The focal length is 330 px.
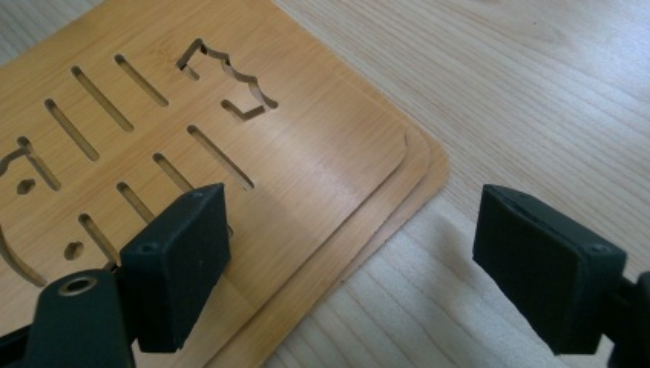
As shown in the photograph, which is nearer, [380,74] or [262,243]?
[262,243]

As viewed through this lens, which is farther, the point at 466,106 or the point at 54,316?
the point at 466,106

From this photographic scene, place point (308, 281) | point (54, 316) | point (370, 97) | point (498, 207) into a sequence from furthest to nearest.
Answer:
point (370, 97)
point (308, 281)
point (498, 207)
point (54, 316)

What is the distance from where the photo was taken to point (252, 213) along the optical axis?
10.9cm

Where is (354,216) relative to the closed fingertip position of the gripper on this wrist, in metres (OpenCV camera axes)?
(0.001, 0.004, -0.005)

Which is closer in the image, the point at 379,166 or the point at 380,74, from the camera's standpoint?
the point at 379,166

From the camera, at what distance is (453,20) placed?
0.483ft

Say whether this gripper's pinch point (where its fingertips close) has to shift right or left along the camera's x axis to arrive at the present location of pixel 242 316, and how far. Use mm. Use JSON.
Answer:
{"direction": "left", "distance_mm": 33}

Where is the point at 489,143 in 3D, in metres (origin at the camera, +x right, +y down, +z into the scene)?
(0.062, -0.015, 0.125)

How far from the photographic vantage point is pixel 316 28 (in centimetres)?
14.7

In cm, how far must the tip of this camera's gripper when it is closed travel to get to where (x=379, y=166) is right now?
1.6

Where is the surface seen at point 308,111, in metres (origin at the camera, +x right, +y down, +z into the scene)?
(-0.006, -0.027, 0.123)

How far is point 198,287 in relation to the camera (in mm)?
71

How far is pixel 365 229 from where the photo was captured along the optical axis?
0.348 feet

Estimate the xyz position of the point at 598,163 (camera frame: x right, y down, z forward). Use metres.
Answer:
(0.100, -0.007, 0.121)

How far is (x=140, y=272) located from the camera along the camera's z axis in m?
0.059

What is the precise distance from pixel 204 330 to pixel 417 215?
0.251ft

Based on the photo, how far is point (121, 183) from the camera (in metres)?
0.115

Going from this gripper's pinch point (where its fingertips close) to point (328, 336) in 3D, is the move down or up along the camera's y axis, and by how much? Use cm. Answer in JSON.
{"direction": "down", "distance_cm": 4.0}

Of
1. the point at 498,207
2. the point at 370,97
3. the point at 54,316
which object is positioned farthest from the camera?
the point at 370,97

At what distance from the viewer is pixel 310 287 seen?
100 millimetres

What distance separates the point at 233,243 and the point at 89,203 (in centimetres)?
5.2

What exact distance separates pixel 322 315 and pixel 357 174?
0.047 metres

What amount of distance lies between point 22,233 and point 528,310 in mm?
149

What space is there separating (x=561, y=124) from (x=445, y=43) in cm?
5.7

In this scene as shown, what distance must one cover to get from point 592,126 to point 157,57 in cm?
17.3

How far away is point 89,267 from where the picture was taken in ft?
0.341
